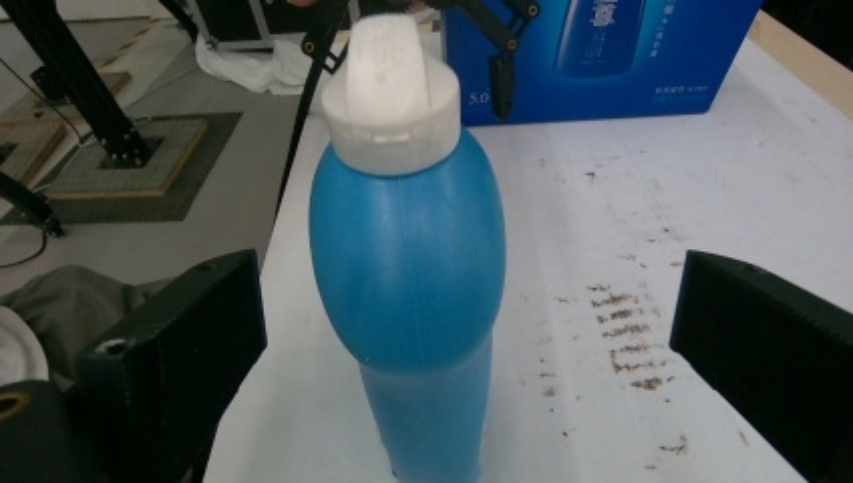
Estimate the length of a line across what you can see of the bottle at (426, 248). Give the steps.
Actual size ≈ 4.8 cm
Edges: (310, 248), (503, 248)
Size in pixels = 503 - 310 = 193 px
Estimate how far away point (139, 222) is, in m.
1.353
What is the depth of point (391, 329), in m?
0.101
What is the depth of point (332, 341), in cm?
27.3
